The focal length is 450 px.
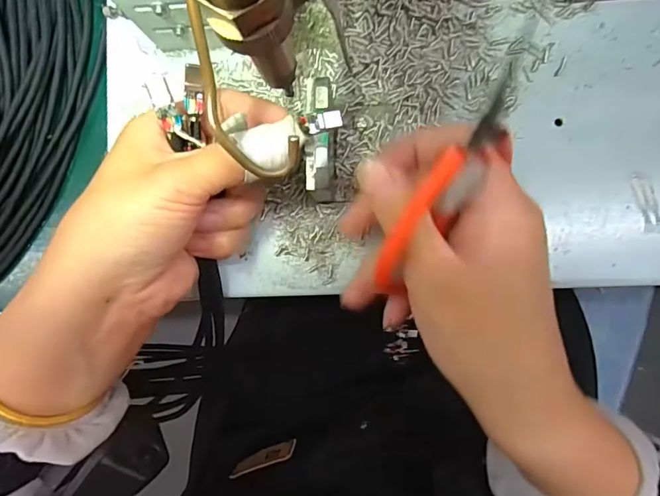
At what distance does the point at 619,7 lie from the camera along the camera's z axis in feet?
0.736

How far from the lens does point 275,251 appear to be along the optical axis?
9.29 inches

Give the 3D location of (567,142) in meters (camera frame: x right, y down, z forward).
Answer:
(0.119, -0.053, 0.225)

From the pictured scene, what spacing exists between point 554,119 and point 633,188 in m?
0.051

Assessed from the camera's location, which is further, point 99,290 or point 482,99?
point 482,99

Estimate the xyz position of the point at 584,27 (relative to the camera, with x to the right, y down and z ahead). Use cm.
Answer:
(12.8, -11.1, 22.7)

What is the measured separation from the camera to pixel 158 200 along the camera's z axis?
17.0 centimetres

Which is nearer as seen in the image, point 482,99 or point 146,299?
point 146,299

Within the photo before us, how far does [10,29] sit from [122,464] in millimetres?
243

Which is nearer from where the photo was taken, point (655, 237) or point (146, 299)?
point (146, 299)

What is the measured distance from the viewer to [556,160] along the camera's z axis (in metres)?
0.225

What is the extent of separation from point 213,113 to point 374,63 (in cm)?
10.9

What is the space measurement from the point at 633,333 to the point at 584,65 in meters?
0.321

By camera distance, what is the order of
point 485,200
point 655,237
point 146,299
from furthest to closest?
point 655,237, point 146,299, point 485,200

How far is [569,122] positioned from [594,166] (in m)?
0.025

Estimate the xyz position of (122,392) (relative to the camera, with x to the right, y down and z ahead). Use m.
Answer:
(-0.110, 0.076, 0.238)

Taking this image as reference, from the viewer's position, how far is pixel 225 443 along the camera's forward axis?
386mm

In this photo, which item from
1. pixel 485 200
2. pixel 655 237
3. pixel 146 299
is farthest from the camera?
pixel 655 237

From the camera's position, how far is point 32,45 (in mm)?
257

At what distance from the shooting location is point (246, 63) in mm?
240

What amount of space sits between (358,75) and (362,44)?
0.056ft

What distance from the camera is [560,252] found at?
0.223m

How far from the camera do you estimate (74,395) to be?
0.199 metres
